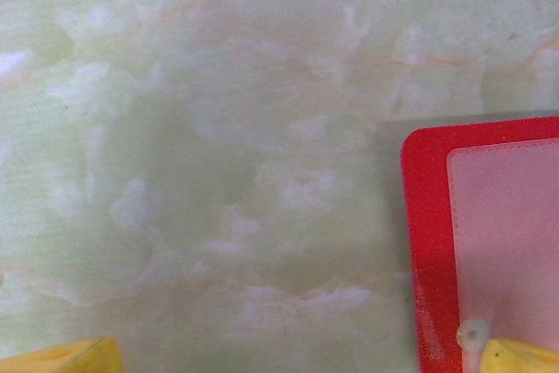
[request] gripper to the red cover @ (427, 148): go left or go right?
[reply] right
[request] Where does the red cover lie vertically with respect to the gripper's line of approach, according to the wrist camera? Answer in inches.
[reply] 1.6 inches up
[request] how far ahead of the gripper tips is the red cover along its axis
Answer in inches.
[reply] 1.1 inches
